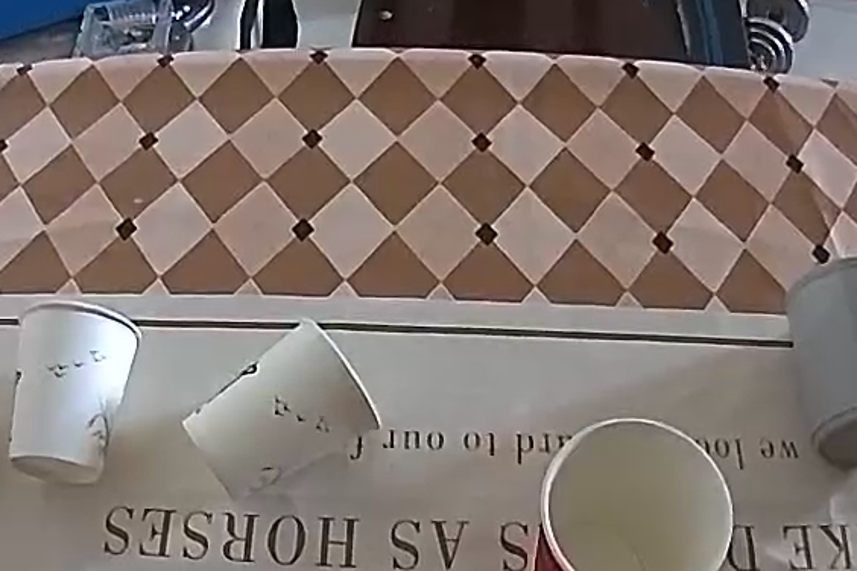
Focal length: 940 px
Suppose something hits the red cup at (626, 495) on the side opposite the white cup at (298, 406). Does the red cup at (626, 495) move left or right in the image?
left
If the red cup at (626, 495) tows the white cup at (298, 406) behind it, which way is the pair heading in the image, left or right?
right
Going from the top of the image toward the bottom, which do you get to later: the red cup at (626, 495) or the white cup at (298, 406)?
the red cup
